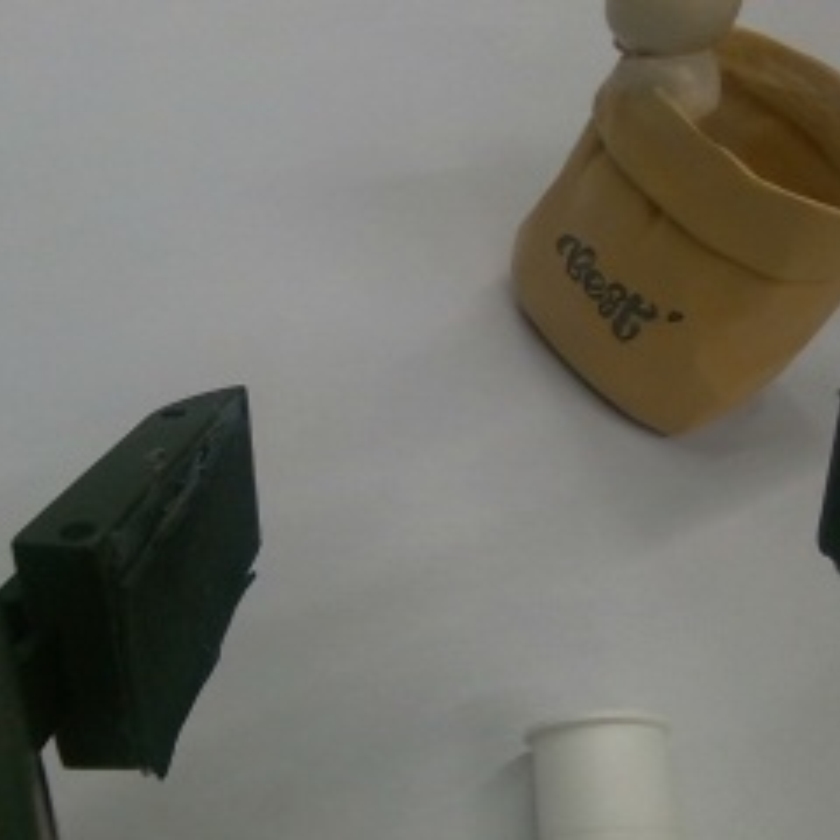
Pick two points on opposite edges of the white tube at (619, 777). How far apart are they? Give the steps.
Physical size ≈ 2.4 cm
Edge pixels: (534, 786), (670, 773)
Size in pixels = sqrt((670 - 534)^2 + (786 - 773)^2) = 137 px
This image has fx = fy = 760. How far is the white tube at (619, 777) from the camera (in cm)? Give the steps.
Distance from the camera = focal length * physical size / size in pixels = 760 * 2.4 / 137 = 13.3 cm
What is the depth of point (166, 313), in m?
0.195
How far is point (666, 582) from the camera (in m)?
0.180
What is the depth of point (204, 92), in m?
0.257
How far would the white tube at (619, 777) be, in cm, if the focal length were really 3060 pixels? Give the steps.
Distance from the camera = focal length * physical size / size in pixels = 3060 * 2.4 / 137 = 53.6 cm
